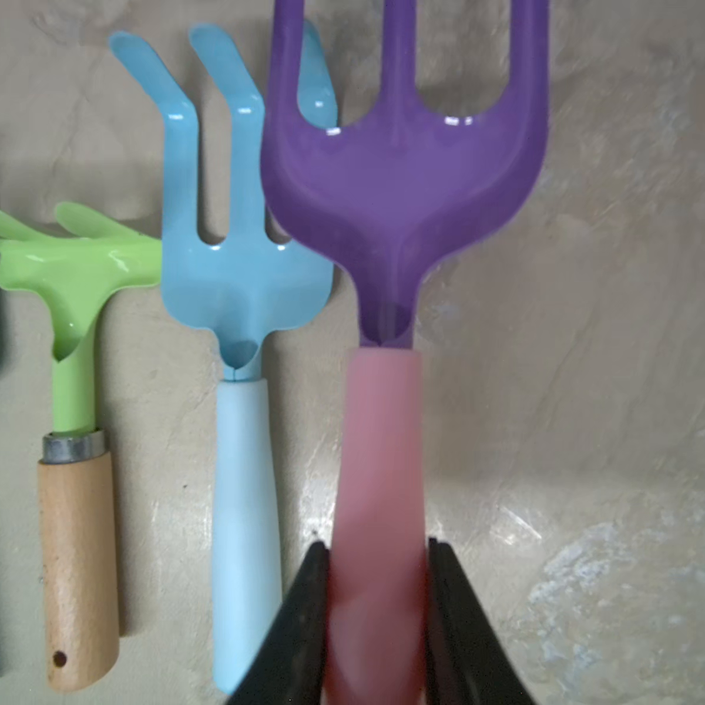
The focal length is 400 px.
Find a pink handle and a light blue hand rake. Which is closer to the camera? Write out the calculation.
Pink handle: pixel (376, 586), depth: about 7.6 cm
Light blue hand rake: pixel (247, 287), depth: about 14.8 cm
Compare the depths: 7.6 < 14.8
Closer to the camera: pink handle
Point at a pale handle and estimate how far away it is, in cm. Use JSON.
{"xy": [74, 486], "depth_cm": 14.7}
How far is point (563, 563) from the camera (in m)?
0.15
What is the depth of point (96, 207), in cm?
15.8
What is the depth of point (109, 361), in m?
0.16
